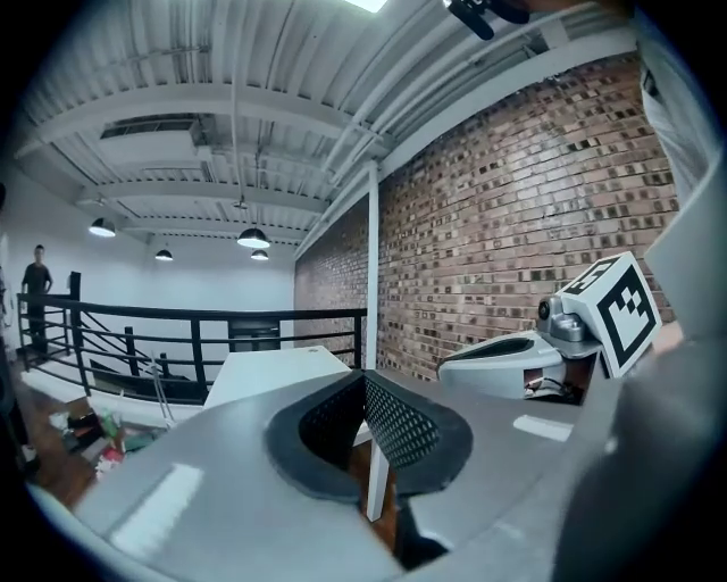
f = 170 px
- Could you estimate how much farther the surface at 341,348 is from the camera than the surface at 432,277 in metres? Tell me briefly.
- Roughly 1.282 meters.
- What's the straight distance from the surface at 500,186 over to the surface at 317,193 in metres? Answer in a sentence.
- That's roughly 2.996 meters.
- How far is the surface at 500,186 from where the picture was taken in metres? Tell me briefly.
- Maybe 0.730 meters.
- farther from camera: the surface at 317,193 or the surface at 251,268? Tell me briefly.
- The surface at 251,268, I'd say.
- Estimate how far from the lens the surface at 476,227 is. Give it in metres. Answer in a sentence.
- Its depth is about 0.882 meters.
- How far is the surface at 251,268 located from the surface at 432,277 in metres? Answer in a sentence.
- It's about 5.887 meters.
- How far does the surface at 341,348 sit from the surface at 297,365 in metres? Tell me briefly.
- Around 1.730 meters, point to point.
